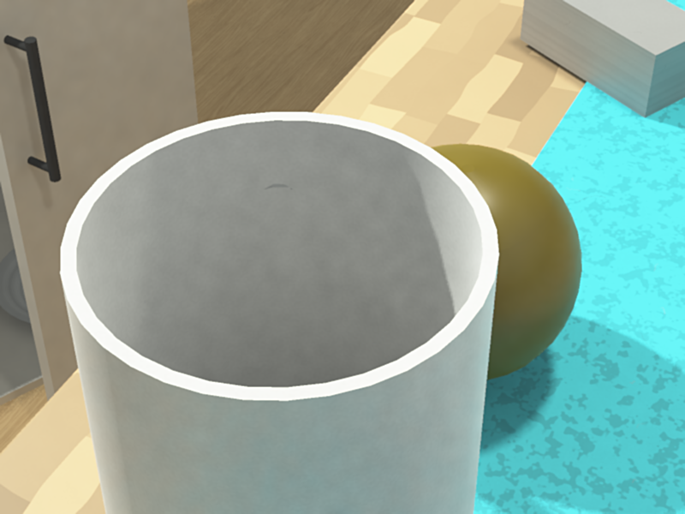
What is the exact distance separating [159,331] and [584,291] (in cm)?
15.5

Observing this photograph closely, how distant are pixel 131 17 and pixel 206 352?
1069 millimetres

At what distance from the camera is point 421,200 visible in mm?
296

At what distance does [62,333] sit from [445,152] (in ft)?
3.742

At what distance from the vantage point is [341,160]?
0.993 ft

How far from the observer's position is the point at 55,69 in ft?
4.220

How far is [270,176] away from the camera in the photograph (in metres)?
0.308

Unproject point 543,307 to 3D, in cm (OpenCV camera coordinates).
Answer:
(5.2, 1.3, 35.6)

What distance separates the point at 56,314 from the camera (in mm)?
1434

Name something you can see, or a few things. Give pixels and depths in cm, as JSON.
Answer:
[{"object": "mug", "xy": [282, 303], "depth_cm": 33.4}]

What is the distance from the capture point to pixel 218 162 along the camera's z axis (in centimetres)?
30.1

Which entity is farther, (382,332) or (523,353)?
(523,353)

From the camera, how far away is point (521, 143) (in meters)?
0.482

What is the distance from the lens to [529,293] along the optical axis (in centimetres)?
35.2

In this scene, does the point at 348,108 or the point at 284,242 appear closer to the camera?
the point at 284,242

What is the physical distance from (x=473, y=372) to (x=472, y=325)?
0.015m

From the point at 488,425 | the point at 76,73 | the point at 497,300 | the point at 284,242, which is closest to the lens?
the point at 284,242

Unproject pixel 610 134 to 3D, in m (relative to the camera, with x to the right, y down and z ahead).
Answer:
(0.094, -0.043, 0.482)
